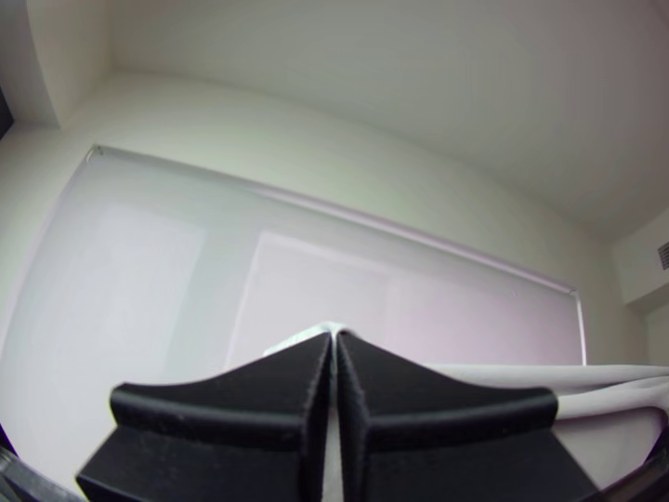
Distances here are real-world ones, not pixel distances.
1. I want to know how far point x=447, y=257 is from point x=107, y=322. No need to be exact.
A straight line from point x=447, y=257 to point x=107, y=322 would be 901 millimetres long.
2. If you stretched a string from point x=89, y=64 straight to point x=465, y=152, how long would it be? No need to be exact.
As the crow flies, point x=89, y=64 to point x=465, y=152 is 1387 millimetres.
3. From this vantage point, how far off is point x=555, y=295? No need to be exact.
Point x=555, y=295 is at a depth of 920 millimetres.
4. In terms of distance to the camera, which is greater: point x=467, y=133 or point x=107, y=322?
In terms of distance to the camera, between point x=467, y=133 and point x=107, y=322 the larger belongs to point x=467, y=133.
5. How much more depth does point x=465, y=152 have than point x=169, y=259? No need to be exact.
The depth of point x=465, y=152 exceeds that of point x=169, y=259 by 315 millimetres.
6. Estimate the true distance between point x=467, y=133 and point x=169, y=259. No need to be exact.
Taking depth into account, point x=467, y=133 and point x=169, y=259 are 966 millimetres apart.
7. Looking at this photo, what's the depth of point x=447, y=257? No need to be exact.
The distance between the lens and point x=447, y=257 is 875 millimetres.
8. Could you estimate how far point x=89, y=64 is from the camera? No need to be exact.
Point x=89, y=64 sits 737 millimetres from the camera.
